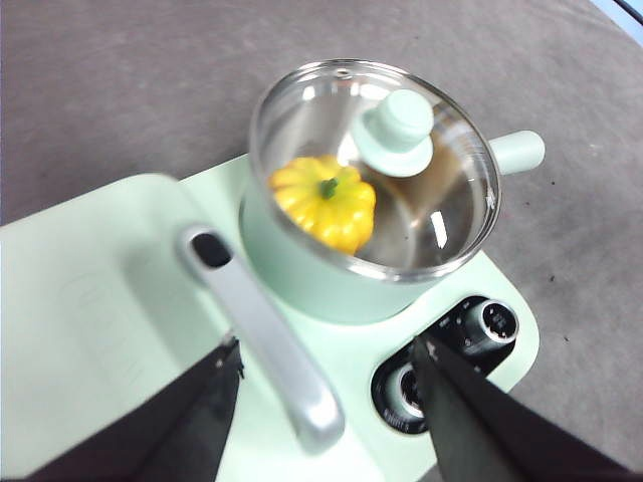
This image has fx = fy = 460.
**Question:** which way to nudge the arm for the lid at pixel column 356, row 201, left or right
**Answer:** Right.

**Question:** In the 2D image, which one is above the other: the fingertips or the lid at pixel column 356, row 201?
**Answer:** The lid at pixel column 356, row 201.

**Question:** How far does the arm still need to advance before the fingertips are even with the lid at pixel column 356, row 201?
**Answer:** About 19.5 centimetres.

